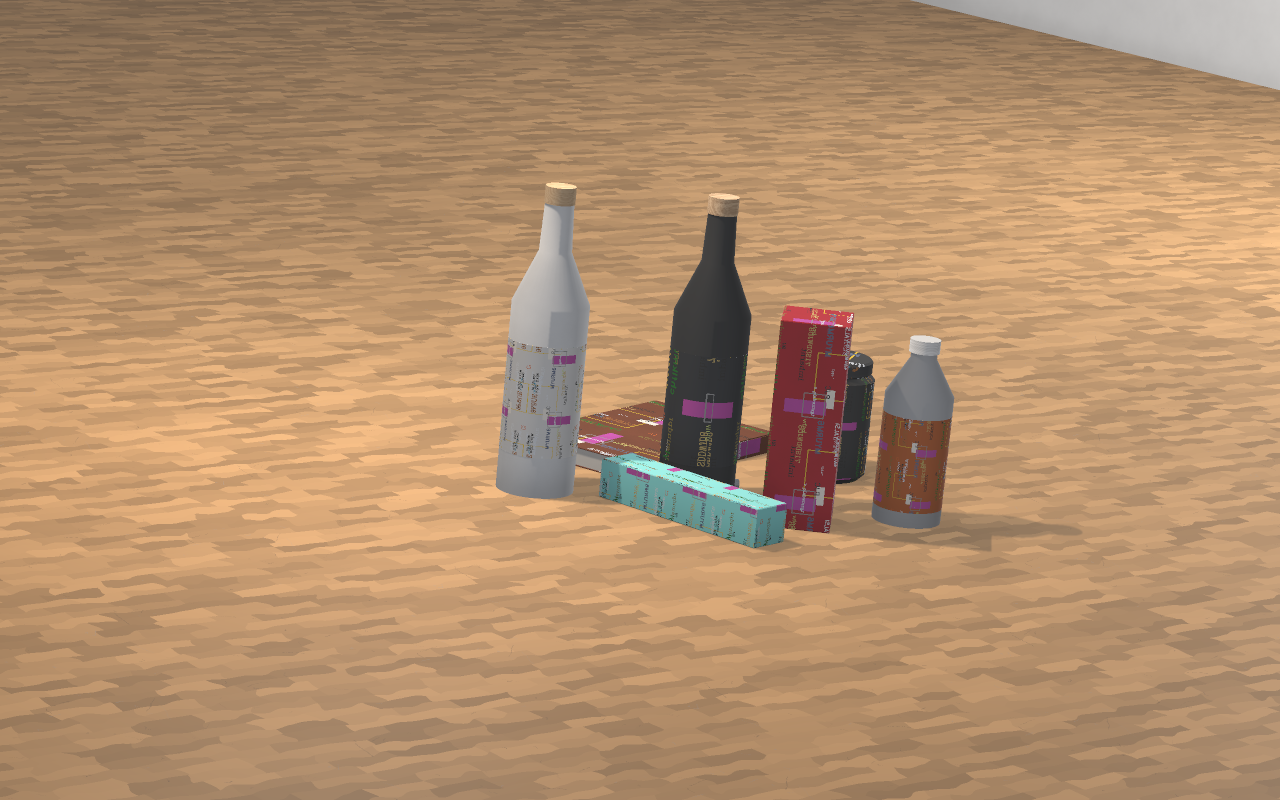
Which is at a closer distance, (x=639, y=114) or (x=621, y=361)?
(x=621, y=361)

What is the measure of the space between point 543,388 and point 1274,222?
2.119 meters

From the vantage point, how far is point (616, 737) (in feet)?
10.063

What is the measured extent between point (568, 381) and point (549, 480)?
99 millimetres

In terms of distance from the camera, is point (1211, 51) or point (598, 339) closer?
point (598, 339)

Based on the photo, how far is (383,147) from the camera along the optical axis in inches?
216.04

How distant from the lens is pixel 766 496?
12.172 feet

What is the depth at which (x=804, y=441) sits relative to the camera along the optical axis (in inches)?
145.43

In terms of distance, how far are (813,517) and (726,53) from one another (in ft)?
9.949

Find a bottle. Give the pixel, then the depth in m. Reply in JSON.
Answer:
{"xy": [545, 363], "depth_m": 3.707}

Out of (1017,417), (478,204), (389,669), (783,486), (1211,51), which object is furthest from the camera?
(1211,51)

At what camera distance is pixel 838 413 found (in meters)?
3.685

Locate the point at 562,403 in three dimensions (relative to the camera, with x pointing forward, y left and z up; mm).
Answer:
(3722, 75, -3)

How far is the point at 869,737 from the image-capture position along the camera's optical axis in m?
3.126

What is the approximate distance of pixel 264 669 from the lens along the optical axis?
3.152m

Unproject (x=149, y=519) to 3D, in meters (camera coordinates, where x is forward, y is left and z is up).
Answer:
(3.545, 0.450, -0.110)

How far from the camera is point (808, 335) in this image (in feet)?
12.041

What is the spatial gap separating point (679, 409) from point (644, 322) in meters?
0.798
